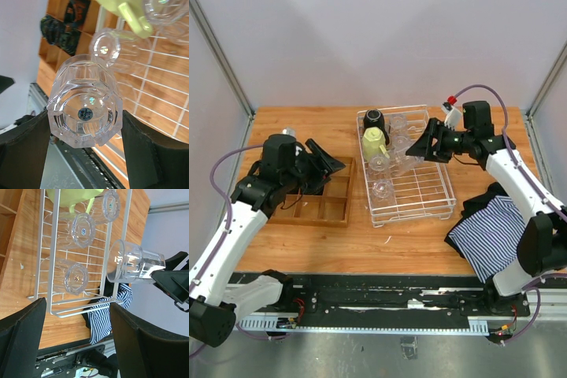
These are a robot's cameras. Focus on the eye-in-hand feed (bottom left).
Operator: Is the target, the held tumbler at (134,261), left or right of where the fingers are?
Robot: Easy: right.
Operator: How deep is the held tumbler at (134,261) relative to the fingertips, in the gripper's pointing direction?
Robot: Estimated 122 millimeters.
